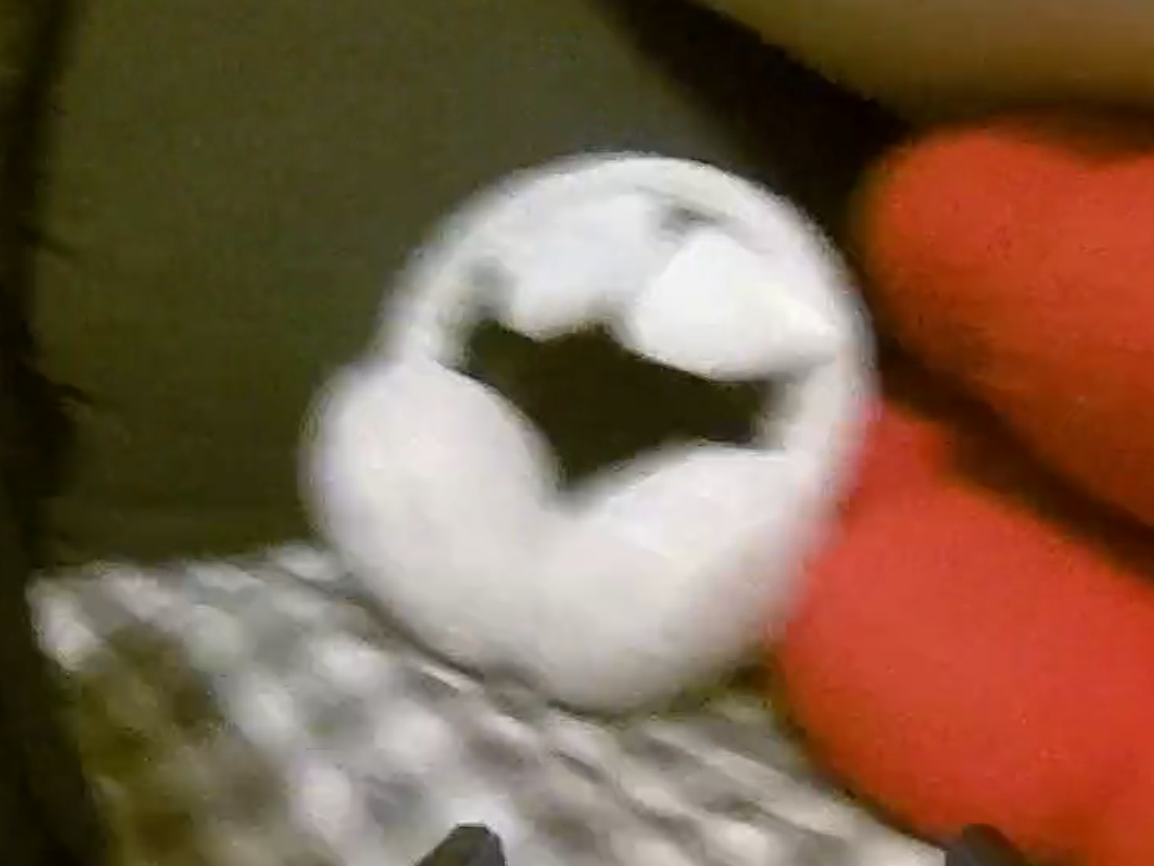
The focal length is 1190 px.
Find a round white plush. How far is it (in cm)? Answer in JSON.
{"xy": [635, 590], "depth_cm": 31.7}
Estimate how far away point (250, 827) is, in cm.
27.1
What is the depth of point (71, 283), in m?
0.338
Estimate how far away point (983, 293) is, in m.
0.313
